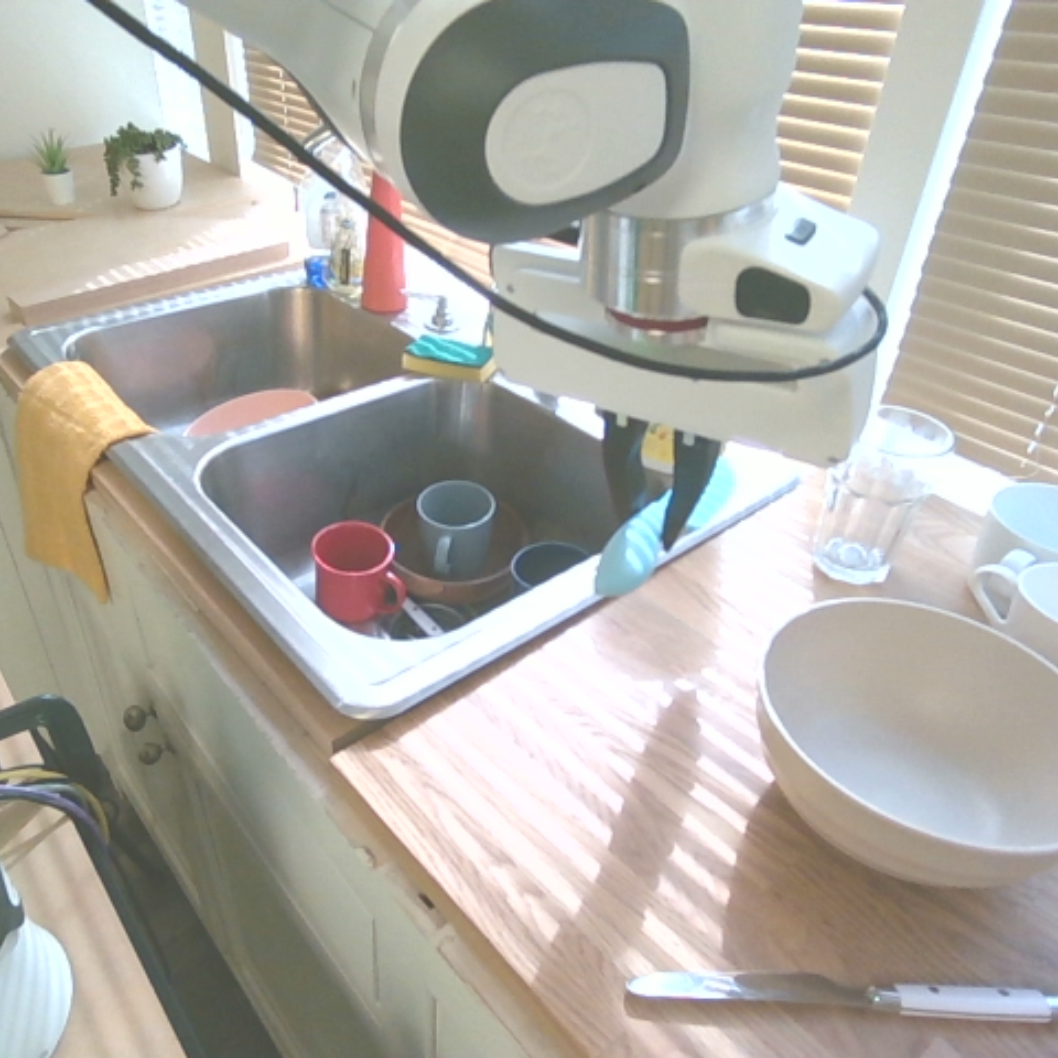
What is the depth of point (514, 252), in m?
0.466
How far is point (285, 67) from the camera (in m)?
0.384
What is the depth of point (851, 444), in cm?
39.5
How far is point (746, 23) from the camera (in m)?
0.311
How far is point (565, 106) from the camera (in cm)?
29.5
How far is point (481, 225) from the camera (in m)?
0.324
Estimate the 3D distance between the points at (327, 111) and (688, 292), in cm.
18.0
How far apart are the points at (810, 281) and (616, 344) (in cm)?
11.0
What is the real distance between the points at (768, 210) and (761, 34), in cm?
7.2
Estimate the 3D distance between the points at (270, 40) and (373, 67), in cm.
7.8
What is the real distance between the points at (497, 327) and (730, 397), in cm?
13.6
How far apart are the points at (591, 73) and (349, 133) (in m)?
0.122
